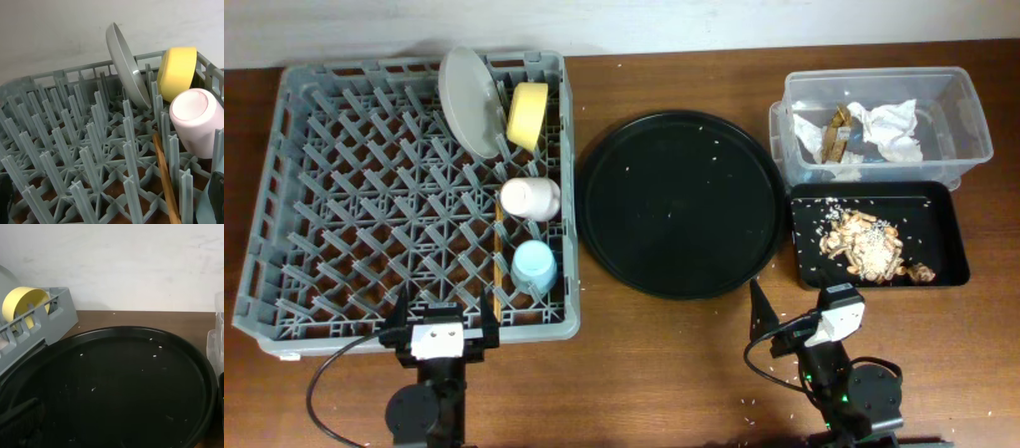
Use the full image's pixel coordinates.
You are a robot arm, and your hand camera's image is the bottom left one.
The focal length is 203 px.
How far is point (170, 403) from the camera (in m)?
0.305
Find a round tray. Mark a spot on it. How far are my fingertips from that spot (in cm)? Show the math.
Where the fingertips would meet: at (138, 409), depth ≈ 9.5 cm
Round tray: at (109, 379), depth ≈ 36.6 cm
Ahead = object depth − fingertip depth = 36.6 − 9.5 = 27.1 cm
Right of the fingertips ≈ -5.2 cm
Down from the fingertips ≈ 4.4 cm
Straight-line distance = √(ahead² + right² + down²) = √(27.1² + (-5.2)² + 4.4²) = 27.9 cm
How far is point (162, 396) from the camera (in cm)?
31.9
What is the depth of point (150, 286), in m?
0.601
